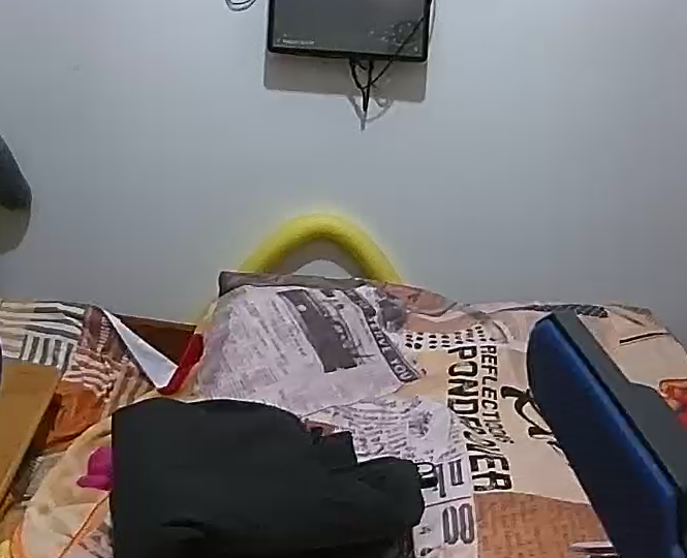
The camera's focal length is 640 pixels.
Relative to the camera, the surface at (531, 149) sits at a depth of 163 cm.
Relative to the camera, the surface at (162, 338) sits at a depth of 113 cm.
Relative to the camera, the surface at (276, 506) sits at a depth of 49 cm.
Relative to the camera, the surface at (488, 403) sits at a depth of 82 cm.
